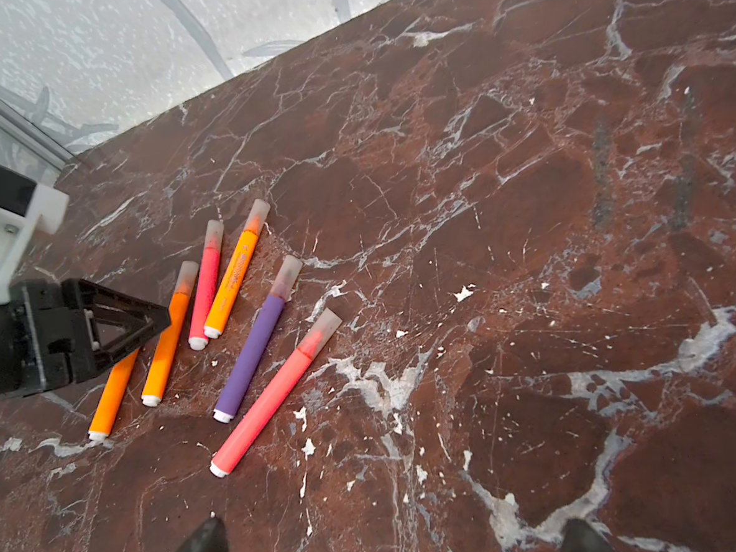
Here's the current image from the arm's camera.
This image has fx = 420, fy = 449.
From where this photo was taken, how far away is the point at 225,518?
283 millimeters
Is the point at 339,340 at a shallower depth than the point at 16,549?
yep
How far is the point at 611,265 from where the picture was taken?
243 millimeters
Which one is less deep in the scene, the point at 493,532 or the point at 662,533?
the point at 662,533
What depth would a depth sensor at the camera report for the point at 464,180?
329 millimeters
